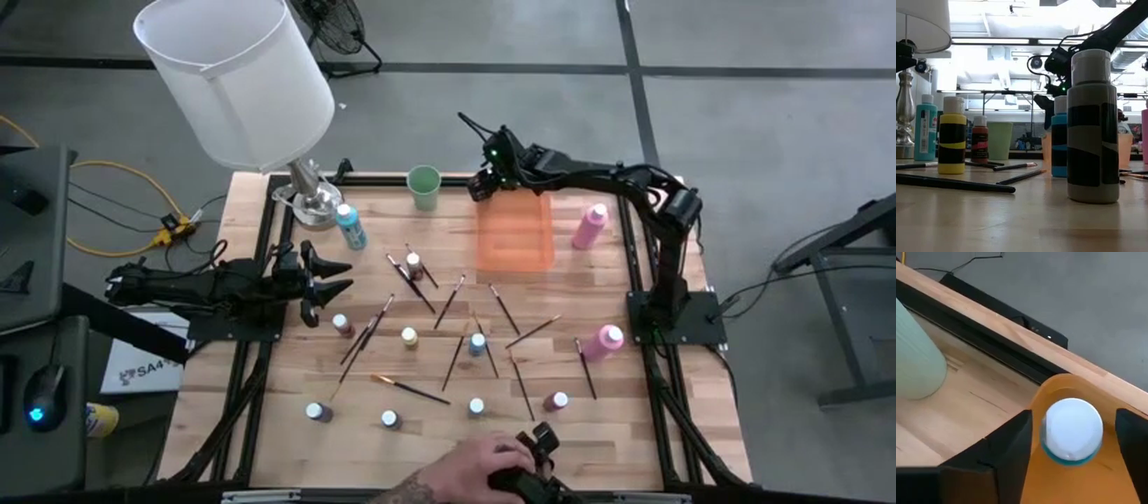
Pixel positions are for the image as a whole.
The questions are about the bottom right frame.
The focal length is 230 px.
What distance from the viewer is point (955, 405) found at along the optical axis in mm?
221

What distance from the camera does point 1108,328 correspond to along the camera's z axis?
3.474 ft

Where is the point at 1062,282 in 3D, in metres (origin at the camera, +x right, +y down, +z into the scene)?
(0.215, -0.505, 1.193)

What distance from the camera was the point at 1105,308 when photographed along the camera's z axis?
43.08 inches

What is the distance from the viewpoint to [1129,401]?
0.19 metres

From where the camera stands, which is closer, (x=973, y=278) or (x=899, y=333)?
(x=899, y=333)

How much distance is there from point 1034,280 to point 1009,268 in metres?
0.17

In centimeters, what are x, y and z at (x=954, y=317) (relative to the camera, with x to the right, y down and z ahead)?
(-6.3, -5.8, 22.8)

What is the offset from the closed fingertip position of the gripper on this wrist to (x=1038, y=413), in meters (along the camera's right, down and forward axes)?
(-0.015, 0.006, 0.053)

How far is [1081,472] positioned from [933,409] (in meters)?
0.14

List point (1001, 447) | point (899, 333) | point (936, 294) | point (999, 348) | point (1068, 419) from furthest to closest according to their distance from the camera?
1. point (936, 294)
2. point (999, 348)
3. point (899, 333)
4. point (1068, 419)
5. point (1001, 447)

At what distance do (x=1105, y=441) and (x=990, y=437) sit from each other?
138mm

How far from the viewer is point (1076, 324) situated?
1.10 metres

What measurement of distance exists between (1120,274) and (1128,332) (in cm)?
35.1

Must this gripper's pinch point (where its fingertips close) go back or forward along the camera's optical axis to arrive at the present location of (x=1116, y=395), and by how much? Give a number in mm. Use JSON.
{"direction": "forward", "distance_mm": 86}

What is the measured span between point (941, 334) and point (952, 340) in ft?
0.05

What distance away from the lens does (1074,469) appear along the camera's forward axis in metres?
0.18

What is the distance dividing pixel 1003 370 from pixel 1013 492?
155 mm

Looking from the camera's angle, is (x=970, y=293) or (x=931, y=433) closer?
(x=931, y=433)

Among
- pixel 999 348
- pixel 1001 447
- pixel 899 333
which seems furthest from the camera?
pixel 999 348

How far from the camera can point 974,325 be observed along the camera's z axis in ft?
0.73

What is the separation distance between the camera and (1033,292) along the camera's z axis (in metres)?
1.20

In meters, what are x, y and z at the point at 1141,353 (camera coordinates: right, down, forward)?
(0.552, -0.116, 0.987)

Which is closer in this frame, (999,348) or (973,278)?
(999,348)

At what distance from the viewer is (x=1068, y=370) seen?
20.8cm

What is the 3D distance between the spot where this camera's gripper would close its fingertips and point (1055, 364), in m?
0.09

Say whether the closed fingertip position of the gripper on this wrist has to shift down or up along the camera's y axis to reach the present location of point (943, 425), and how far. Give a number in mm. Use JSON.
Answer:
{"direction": "down", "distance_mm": 24}
